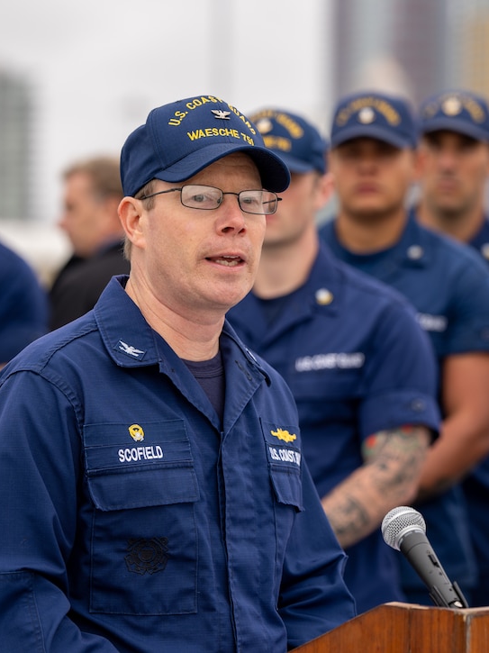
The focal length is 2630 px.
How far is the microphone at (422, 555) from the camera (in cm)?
479.7
